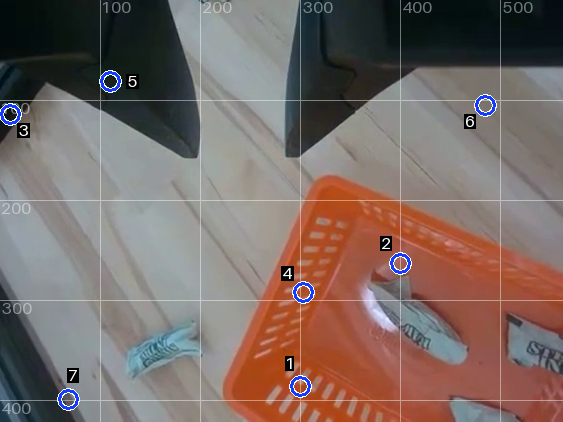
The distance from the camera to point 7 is 27.8 centimeters.
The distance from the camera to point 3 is 29.3 centimeters.
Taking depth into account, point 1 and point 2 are 8.1 centimeters apart.
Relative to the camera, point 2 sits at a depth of 19.9 centimeters.
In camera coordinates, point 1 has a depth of 19.3 centimeters.
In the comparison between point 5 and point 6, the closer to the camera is point 5.
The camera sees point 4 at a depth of 19.4 centimeters.
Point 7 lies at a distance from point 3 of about 22.3 centimeters.
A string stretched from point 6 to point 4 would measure 13.1 centimeters.
